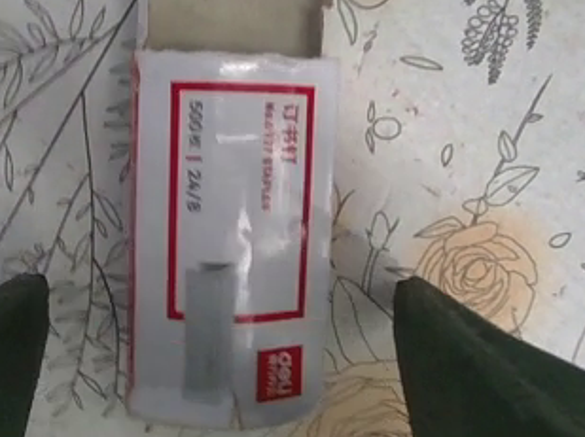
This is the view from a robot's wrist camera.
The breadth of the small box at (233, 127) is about 3.6 cm.
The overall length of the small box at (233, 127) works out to 6.6 cm.
